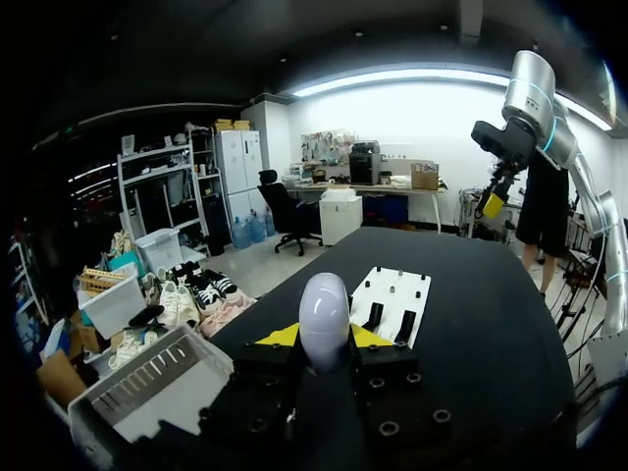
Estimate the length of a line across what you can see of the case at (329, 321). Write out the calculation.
Real span ≈ 2.4 cm
Edge pixels: (299, 323), (349, 320)
Span in the image = √((349 - 299)² + (323 - 320)²) = 50 px
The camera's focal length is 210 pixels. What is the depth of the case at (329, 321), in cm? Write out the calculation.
Depth = focal length · real span / span in the image = 210 · 2.4 / 50 = 10.1 cm
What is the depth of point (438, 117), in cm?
229.1
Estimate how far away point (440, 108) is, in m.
2.218
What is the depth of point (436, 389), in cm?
21.4
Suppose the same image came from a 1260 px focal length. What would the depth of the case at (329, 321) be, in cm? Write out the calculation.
Depth = focal length · real span / span in the image = 1260 · 2.4 / 50 = 60.5 cm
